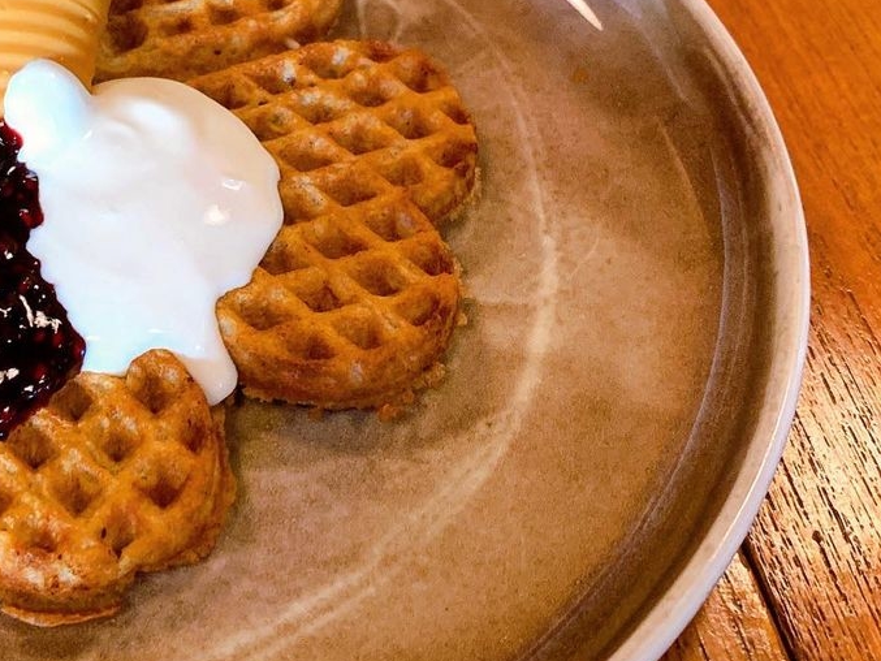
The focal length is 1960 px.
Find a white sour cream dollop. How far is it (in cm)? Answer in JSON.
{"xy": [143, 212], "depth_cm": 31.0}
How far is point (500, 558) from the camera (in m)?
0.286
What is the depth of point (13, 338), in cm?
29.6
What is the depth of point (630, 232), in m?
0.328
